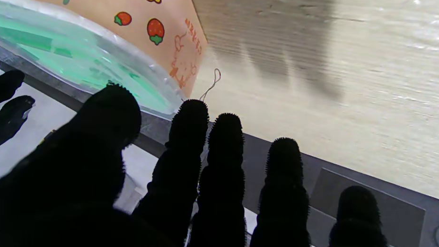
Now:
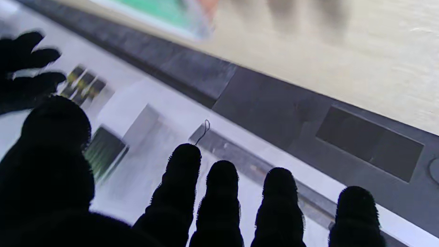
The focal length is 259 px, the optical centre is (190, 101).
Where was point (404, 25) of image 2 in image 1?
[386, 93]
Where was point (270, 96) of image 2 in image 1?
[257, 158]
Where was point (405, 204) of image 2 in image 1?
out of view
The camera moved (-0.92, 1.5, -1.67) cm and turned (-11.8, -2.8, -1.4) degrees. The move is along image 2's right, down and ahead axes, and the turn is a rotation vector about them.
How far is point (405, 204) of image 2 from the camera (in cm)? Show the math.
Same point in image 1: out of view, so can't triangulate
Depth ≈ 31.9 cm
